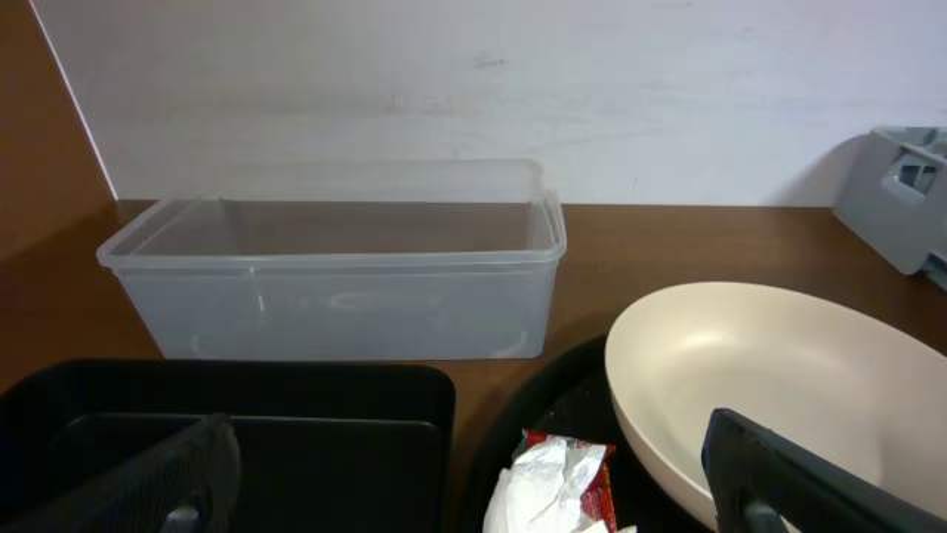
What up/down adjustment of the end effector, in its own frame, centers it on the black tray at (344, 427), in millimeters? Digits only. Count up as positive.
-153

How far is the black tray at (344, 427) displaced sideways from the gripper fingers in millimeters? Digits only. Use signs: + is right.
-83

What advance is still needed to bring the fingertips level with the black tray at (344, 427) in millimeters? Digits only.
158

